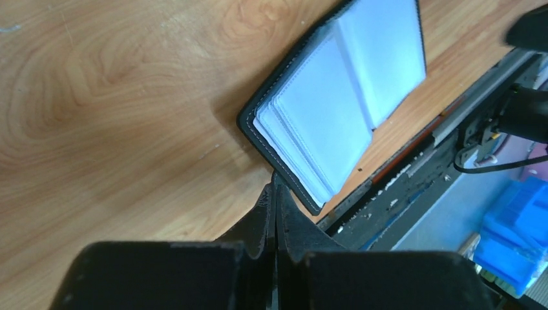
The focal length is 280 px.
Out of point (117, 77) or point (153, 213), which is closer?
point (117, 77)

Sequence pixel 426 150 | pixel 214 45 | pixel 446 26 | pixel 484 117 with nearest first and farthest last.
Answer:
pixel 214 45
pixel 446 26
pixel 426 150
pixel 484 117

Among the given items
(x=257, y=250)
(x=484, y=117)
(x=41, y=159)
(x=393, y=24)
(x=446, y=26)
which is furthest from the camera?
(x=484, y=117)

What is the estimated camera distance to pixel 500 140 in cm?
45.5

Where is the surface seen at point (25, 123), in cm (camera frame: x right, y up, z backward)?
(-9.3, 1.2, -10.1)

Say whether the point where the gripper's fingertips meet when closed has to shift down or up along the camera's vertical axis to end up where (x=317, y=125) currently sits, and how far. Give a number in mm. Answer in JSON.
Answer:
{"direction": "up", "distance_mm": 36}

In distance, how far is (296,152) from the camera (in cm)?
15.9

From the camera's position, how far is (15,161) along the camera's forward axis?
103 millimetres

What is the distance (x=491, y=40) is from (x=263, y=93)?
29.6cm

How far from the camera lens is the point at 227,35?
13.1cm

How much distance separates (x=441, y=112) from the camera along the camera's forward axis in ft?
0.99

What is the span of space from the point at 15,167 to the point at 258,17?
119mm

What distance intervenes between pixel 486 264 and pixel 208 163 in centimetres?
82.1

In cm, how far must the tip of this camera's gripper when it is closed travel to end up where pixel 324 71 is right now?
7.1

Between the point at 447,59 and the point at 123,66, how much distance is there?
0.884 ft

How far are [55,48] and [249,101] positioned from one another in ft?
0.26

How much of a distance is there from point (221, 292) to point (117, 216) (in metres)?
0.13

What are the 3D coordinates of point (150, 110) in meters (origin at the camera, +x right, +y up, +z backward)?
(-0.057, 0.021, -0.125)

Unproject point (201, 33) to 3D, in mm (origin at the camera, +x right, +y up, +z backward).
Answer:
(-35, 56, -124)

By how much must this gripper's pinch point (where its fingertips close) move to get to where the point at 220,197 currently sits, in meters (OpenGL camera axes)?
(-0.034, -0.006, -0.018)

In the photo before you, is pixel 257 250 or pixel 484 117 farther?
pixel 484 117

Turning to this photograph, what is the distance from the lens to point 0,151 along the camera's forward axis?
10.0 centimetres

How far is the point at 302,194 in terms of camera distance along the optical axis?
0.18 m

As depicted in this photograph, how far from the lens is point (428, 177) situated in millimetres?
341

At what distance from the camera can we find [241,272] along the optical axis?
3.6 cm

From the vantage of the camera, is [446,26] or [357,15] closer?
[357,15]

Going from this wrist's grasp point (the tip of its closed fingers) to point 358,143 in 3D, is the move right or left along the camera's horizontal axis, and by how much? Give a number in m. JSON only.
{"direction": "right", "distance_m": 0.058}
